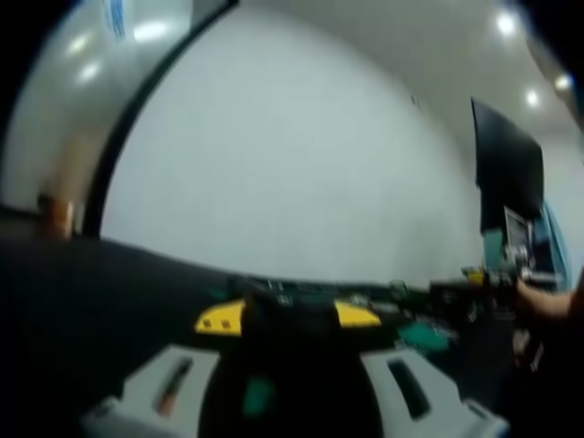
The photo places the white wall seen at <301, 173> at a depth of 0.747 meters.
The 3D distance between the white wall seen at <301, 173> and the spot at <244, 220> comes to 0.286 meters.
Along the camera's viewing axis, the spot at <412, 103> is 1.267 meters out.
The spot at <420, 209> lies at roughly 1.103 meters from the camera.
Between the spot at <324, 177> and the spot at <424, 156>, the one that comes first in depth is the spot at <324, 177>.
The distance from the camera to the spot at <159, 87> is 0.506 meters.
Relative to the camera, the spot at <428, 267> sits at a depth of 1.131 meters.
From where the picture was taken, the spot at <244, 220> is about 0.647 meters away.
